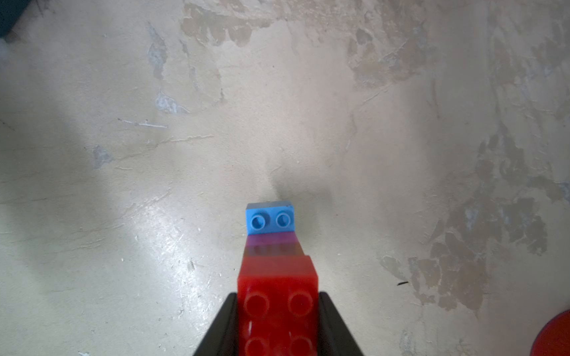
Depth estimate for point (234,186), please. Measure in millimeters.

about 200 mm

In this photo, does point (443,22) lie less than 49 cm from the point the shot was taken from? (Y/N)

Y

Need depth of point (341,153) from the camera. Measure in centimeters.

about 20.9 cm

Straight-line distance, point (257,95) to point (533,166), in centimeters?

about 28.0 cm

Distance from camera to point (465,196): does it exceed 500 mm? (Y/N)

N

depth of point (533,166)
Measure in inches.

about 9.1 in

